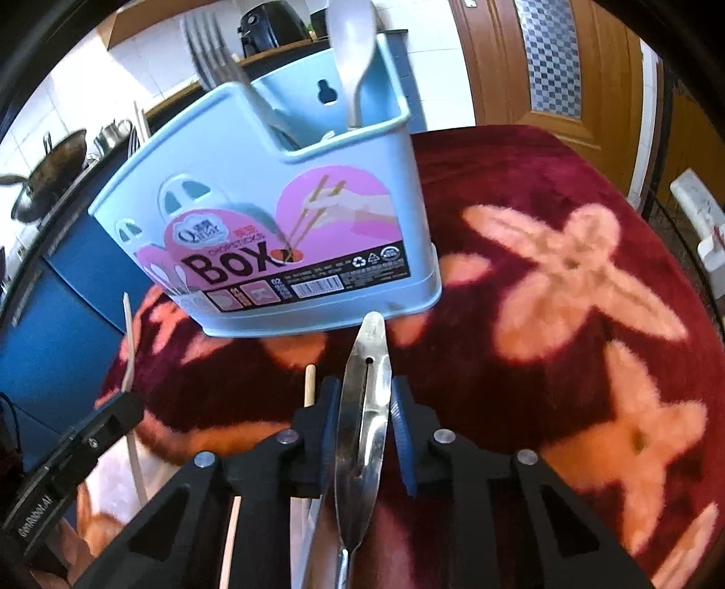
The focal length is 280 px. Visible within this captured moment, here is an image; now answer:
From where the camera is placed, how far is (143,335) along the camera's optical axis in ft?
0.787

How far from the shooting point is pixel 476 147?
10.02 inches

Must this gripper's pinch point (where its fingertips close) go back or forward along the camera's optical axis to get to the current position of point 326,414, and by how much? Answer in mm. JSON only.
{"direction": "back", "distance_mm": 36}

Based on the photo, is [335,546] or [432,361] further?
[432,361]

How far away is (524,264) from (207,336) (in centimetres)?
23.9

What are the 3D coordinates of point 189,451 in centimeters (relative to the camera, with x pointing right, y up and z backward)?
(-10.9, -8.5, -13.4)

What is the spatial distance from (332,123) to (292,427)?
14.4 centimetres

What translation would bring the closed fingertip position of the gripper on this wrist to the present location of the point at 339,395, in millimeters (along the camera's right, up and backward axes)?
(-11, 2, 15)

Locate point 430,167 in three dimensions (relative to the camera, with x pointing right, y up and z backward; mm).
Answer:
(68, 149, -248)

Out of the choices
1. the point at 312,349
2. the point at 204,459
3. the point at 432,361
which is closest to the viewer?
the point at 204,459

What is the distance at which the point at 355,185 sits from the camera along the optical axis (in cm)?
9.7

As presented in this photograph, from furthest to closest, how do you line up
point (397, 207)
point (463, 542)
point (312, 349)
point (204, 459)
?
point (312, 349) > point (397, 207) > point (204, 459) > point (463, 542)

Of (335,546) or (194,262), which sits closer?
(335,546)

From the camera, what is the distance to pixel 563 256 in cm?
14.5

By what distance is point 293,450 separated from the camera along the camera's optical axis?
0.074 m

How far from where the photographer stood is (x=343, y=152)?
86 millimetres

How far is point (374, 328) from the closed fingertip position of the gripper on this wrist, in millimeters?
31

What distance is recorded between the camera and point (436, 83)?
39.58 inches

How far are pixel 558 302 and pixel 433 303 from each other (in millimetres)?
75

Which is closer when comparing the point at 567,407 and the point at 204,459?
the point at 204,459

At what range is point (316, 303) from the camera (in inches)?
5.99

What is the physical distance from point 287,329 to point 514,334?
0.134 meters

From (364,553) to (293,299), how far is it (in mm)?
132

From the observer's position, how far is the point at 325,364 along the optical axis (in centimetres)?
15.0

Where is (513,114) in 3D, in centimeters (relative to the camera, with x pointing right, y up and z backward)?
(71.1, 94.8, -91.5)

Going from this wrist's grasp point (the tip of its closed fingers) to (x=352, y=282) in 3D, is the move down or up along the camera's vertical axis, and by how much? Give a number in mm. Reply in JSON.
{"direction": "up", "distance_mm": 52}

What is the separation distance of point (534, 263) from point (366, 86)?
0.139 metres
